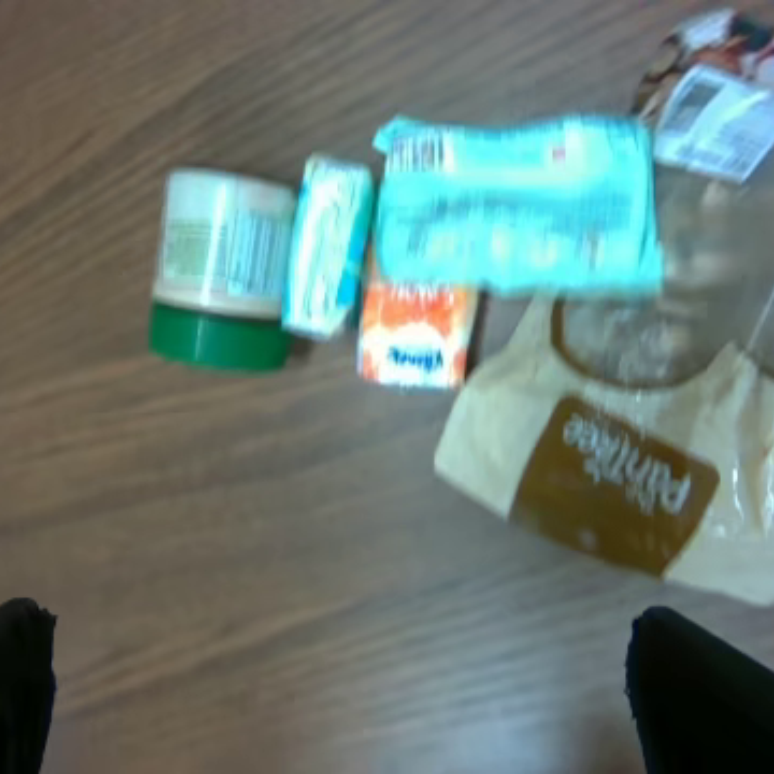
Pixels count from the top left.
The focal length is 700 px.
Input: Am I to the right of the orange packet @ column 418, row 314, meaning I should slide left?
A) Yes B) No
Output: B
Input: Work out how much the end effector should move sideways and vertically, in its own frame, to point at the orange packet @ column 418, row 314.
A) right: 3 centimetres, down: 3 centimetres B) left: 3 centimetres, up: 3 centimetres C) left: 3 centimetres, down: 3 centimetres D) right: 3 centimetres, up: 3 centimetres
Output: A
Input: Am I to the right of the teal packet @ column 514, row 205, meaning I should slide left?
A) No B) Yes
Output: A
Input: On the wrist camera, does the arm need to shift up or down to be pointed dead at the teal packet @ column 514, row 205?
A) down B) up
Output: B
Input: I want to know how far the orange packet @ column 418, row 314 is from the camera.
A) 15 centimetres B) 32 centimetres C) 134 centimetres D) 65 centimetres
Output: B
